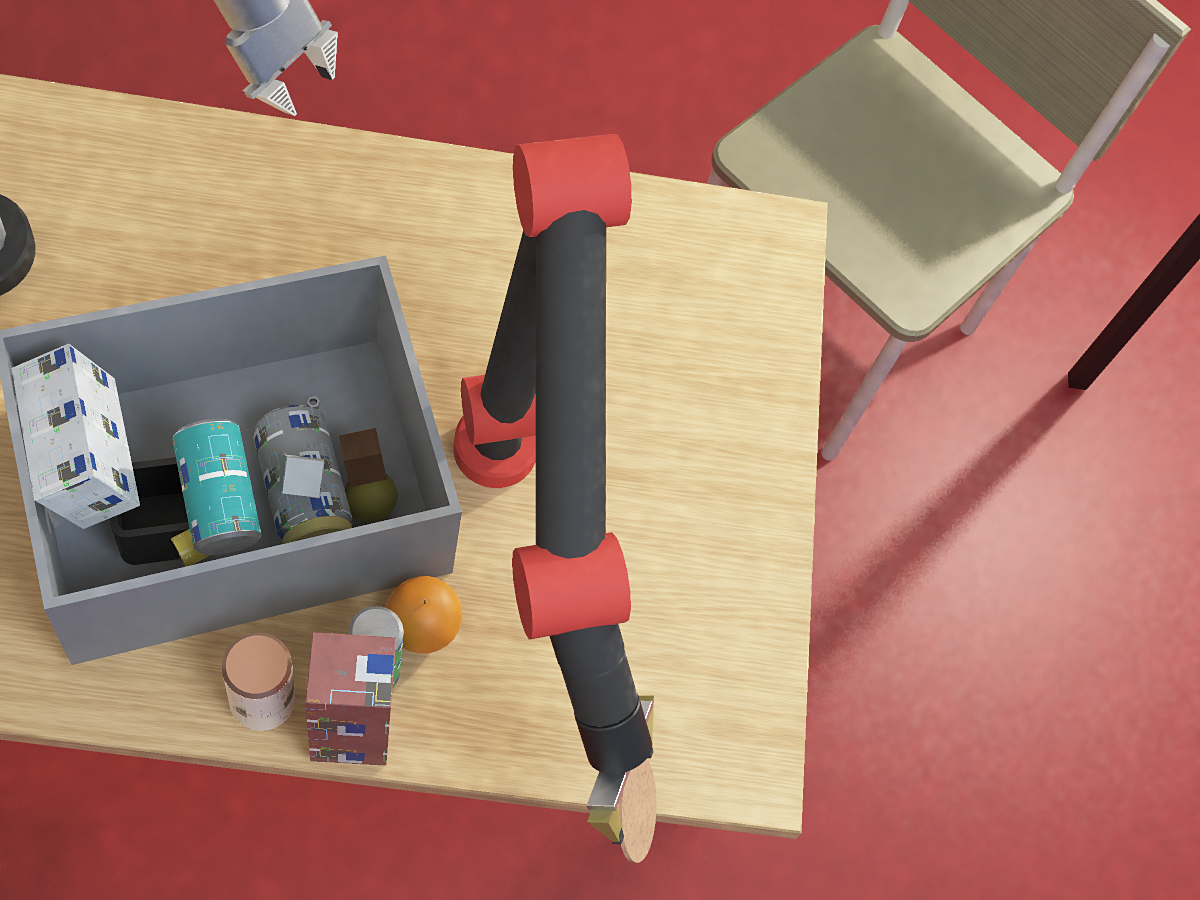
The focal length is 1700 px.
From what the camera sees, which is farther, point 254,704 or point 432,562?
point 432,562

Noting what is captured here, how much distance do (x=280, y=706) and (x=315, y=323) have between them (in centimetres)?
42.7

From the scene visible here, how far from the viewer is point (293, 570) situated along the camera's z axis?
167.0 centimetres

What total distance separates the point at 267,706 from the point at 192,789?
0.974 m

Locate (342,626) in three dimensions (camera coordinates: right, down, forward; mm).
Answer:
(-270, 185, 1776)

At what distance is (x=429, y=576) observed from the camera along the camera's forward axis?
1.757 m

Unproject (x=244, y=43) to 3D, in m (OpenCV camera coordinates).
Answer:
(-0.347, -0.397, 1.657)

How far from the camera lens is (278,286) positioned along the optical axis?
1747 millimetres

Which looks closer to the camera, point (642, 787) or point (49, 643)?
point (642, 787)

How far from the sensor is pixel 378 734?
5.297ft

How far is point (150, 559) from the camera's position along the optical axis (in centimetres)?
176.6

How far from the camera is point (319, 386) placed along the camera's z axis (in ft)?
6.186

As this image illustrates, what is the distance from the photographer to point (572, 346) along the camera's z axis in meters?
1.281

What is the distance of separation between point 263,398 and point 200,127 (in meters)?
0.369

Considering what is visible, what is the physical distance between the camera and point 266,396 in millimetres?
1872

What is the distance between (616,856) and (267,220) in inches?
45.25

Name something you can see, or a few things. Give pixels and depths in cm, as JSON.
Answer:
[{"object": "box", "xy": [349, 698], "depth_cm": 153.2}, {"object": "jar", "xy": [302, 441], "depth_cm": 176.6}]

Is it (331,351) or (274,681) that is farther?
(331,351)
